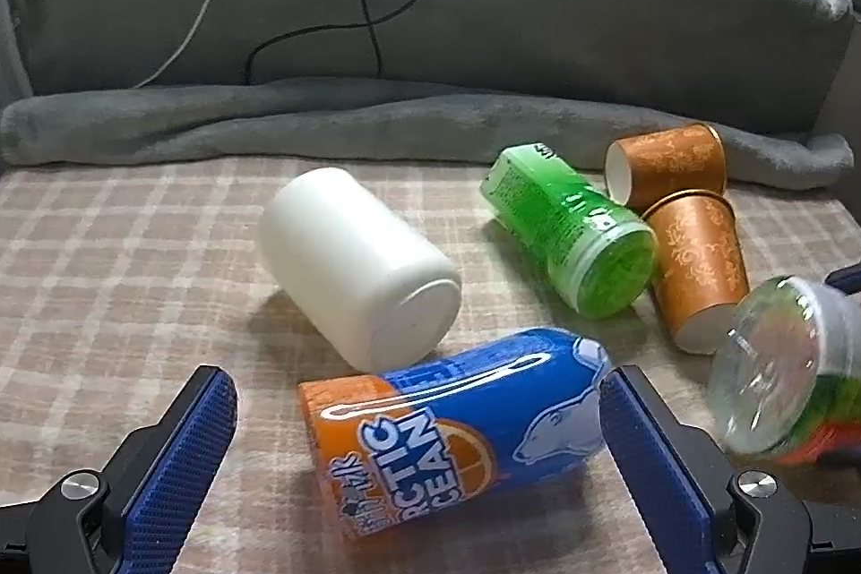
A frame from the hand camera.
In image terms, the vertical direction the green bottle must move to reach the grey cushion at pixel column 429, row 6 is up.
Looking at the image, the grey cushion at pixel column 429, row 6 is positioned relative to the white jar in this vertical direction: up.
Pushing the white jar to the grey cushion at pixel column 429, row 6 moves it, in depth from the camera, farther
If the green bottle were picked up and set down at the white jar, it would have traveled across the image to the left.
